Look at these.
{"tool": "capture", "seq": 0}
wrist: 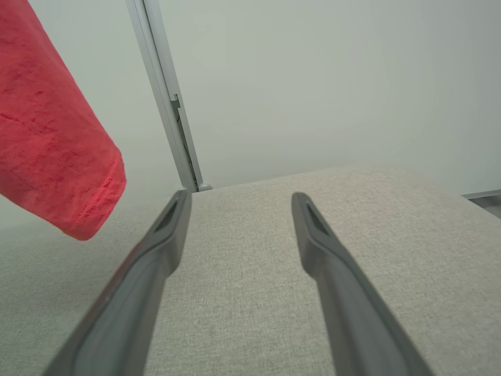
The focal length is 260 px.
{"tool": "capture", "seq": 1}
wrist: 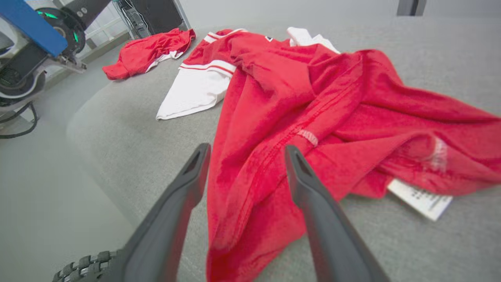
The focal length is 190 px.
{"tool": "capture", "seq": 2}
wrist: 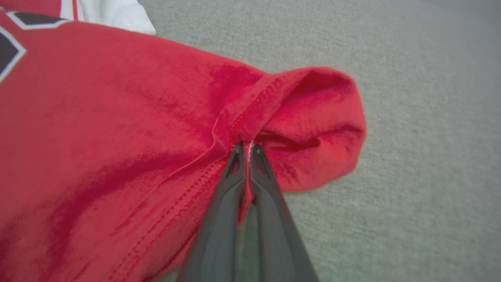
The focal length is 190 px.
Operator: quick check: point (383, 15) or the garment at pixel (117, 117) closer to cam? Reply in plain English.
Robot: Pretty sure it's the garment at pixel (117, 117).
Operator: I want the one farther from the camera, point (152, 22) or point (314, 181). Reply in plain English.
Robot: point (152, 22)
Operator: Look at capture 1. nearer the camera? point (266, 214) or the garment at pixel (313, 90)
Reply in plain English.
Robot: Point (266, 214) is closest.
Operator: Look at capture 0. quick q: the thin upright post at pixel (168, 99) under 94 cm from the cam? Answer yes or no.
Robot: Yes.
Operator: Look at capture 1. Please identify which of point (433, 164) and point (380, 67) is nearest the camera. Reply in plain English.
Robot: That's point (433, 164).
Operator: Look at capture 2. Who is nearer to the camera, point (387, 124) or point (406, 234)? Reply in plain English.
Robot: Pretty sure it's point (406, 234).
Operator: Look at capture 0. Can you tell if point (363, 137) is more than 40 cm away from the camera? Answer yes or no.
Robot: Yes.
